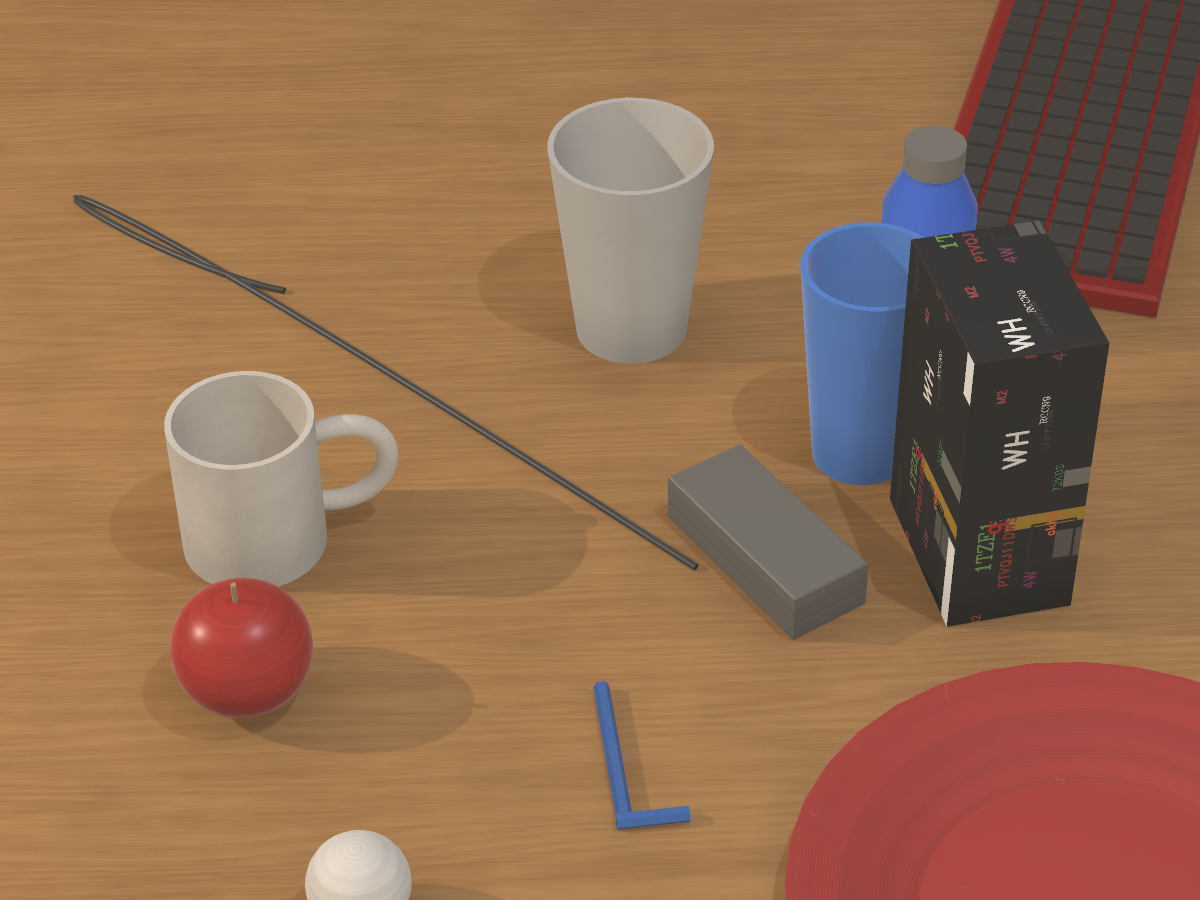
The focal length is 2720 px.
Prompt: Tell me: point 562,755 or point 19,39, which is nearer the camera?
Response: Point 562,755

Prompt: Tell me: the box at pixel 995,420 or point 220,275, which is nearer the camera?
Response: The box at pixel 995,420

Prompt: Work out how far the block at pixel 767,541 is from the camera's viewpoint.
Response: 1.23 m

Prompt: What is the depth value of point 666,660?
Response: 1.22 m

